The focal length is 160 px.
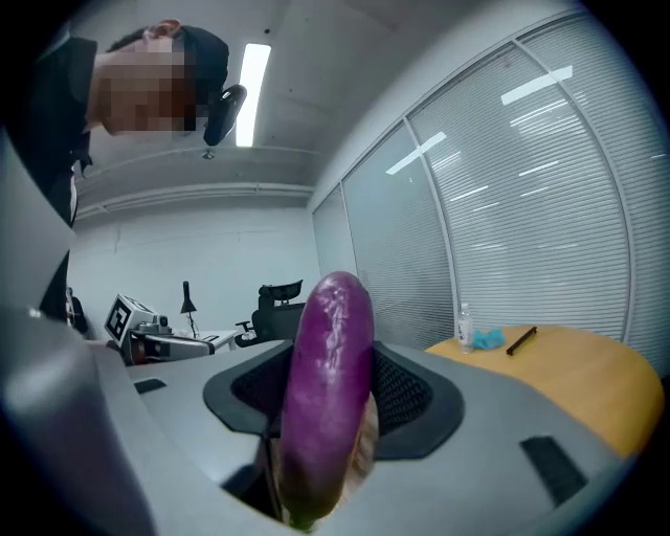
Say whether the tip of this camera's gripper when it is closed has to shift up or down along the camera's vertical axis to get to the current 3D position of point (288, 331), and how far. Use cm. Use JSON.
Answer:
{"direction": "down", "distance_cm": 46.6}

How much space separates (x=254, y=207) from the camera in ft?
8.895

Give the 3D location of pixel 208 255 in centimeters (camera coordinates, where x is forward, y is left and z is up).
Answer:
(229.3, 213.8, 15.8)

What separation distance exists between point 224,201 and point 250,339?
2.453m

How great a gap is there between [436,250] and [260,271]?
259.6 cm

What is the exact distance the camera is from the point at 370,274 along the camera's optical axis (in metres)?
1.739

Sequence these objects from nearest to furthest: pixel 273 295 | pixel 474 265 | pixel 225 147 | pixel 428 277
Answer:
pixel 474 265 → pixel 428 277 → pixel 273 295 → pixel 225 147

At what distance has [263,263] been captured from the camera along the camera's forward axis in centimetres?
266.7

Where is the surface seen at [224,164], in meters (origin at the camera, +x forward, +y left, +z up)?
(2.295, 2.025, 1.856)

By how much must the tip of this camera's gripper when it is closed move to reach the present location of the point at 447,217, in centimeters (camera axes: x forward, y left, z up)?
(81.6, -77.8, 38.0)

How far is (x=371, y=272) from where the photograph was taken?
5.630 feet

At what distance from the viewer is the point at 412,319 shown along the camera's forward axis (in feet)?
4.211

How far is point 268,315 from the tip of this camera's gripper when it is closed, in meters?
1.252

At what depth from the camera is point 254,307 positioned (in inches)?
99.33

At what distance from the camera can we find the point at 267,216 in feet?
9.163

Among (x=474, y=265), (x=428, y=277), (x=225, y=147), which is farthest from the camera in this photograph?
(x=225, y=147)

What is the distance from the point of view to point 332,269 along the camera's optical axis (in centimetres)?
251.1

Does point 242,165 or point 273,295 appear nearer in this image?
point 273,295

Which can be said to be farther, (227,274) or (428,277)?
(227,274)

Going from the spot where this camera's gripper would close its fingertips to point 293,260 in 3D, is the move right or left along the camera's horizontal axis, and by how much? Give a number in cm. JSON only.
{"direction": "left", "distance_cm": 74.4}

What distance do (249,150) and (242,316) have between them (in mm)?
2894

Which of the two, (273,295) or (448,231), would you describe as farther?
(273,295)

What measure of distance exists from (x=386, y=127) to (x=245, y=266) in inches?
109.46

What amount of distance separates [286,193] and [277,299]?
2087 mm

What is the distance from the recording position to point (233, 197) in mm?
2566

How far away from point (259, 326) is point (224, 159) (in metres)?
2.832

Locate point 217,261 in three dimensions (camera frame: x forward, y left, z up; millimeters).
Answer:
(2348, 1993, 68)
